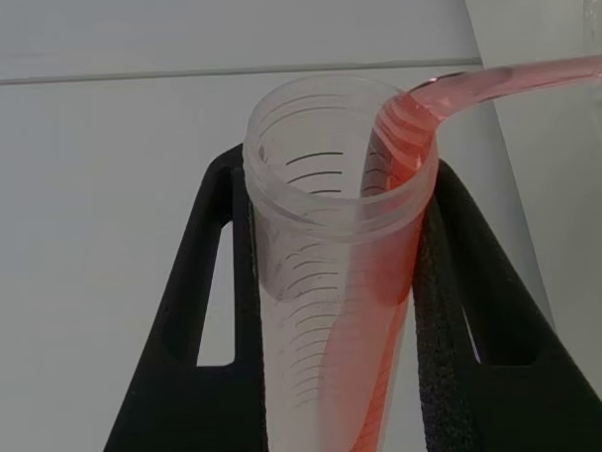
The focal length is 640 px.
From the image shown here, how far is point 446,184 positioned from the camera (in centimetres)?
11.6

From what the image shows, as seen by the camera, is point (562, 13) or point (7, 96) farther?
point (7, 96)

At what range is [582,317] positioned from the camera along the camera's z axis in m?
0.357

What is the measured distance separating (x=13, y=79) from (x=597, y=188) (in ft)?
1.133

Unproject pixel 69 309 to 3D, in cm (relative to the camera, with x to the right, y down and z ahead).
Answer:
(-12.7, 4.5, 34.7)

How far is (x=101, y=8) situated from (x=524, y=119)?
0.280m

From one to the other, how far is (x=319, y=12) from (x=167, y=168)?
156mm

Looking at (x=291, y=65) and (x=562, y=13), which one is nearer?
(x=562, y=13)

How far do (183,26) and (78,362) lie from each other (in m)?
0.225

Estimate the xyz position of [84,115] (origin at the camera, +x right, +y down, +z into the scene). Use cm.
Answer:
(-13.4, -6.9, 38.7)

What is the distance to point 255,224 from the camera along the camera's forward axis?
11.3 centimetres

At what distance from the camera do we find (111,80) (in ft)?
1.305

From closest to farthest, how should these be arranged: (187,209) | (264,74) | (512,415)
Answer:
(512,415) < (187,209) < (264,74)

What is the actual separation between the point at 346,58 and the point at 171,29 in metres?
0.118

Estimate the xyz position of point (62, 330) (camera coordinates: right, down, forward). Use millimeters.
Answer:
(-129, 56, 342)

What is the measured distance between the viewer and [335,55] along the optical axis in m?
0.425

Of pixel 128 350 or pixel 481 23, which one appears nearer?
pixel 128 350

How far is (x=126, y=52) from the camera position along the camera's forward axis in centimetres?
40.6

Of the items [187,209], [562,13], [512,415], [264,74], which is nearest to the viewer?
[512,415]

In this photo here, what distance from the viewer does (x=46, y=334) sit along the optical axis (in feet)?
1.117

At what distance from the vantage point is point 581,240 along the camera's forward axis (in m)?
0.348

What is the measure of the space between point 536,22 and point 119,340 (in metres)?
0.288

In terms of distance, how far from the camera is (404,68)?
0.427 m
